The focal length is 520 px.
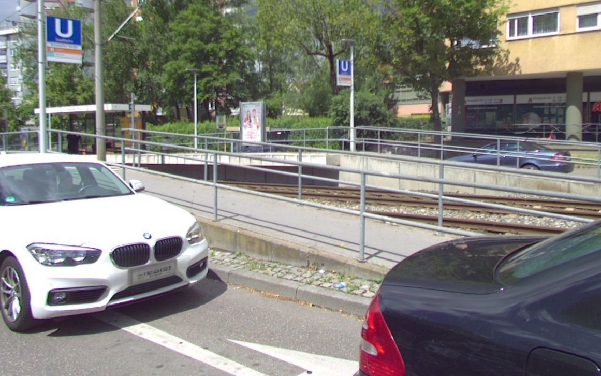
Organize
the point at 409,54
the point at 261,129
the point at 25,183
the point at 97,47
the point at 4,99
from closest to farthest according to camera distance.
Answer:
the point at 25,183 → the point at 97,47 → the point at 261,129 → the point at 409,54 → the point at 4,99

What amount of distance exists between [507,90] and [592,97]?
14.5ft

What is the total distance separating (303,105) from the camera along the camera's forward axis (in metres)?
48.5

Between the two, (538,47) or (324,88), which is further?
(324,88)

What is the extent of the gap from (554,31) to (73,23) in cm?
2228

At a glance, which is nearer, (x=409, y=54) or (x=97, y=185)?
(x=97, y=185)

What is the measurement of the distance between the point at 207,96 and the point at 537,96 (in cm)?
2996

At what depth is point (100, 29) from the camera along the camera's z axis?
1974 cm

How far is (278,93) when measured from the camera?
55.3 meters

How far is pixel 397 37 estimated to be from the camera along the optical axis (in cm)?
2474

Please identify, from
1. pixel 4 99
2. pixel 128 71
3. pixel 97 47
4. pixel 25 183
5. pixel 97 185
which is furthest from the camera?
pixel 4 99

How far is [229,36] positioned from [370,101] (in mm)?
24635

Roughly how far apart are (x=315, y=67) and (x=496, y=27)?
23.9 metres

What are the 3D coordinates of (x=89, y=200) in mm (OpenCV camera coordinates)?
(-2036, 111, 5022)

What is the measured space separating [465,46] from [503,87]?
19.8ft

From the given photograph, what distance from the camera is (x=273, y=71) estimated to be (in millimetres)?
64895

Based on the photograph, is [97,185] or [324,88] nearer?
[97,185]

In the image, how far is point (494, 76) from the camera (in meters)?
26.2

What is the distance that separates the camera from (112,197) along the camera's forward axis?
528 cm

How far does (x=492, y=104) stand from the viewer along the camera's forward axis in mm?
29710

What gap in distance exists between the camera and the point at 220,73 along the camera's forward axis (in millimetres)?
49768

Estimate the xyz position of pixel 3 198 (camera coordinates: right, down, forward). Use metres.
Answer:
(-2.76, 0.08, 4.84)

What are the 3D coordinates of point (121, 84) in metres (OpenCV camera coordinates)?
(-19.00, -10.67, 54.06)
